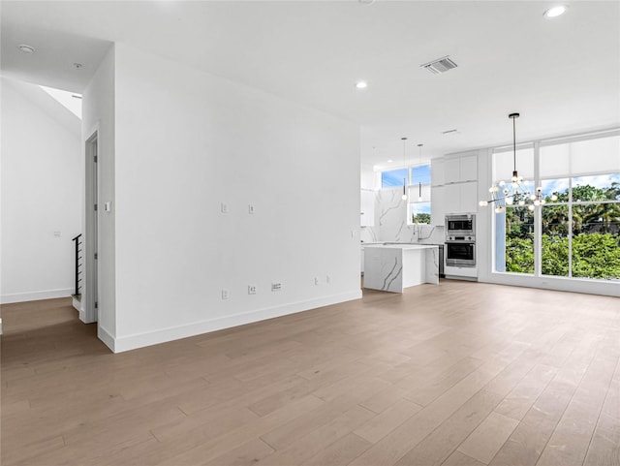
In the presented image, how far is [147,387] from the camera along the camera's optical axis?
2596 mm

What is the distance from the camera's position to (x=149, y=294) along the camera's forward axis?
11.7 feet

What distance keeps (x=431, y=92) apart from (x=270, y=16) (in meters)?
2.63

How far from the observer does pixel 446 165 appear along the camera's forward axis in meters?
8.56

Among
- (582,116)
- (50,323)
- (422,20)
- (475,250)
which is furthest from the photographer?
(475,250)

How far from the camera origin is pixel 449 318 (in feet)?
15.1

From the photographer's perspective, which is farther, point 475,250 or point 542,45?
point 475,250

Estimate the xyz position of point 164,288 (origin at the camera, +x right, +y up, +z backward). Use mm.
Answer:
(-1581, -599, -3658)

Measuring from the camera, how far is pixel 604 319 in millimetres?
4570

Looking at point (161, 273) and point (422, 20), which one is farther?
point (161, 273)

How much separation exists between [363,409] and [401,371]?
2.43 feet

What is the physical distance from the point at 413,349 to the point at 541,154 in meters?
6.05

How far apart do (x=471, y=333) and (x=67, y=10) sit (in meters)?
5.10

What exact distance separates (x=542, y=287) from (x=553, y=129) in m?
3.16

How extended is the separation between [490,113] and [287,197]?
3.66 meters

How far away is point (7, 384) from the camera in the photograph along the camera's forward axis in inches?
104

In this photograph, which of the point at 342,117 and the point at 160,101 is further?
the point at 342,117

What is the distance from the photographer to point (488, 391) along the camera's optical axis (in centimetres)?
250

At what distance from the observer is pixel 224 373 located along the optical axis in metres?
2.84

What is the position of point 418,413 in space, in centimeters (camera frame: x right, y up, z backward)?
(72, -118, -221)

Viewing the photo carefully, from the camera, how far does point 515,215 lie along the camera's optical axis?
758 cm

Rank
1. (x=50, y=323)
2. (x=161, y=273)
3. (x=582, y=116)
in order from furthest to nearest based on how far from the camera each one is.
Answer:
1. (x=582, y=116)
2. (x=50, y=323)
3. (x=161, y=273)

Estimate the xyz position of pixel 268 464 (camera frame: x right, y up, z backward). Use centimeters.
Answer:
(-21, -118, -172)
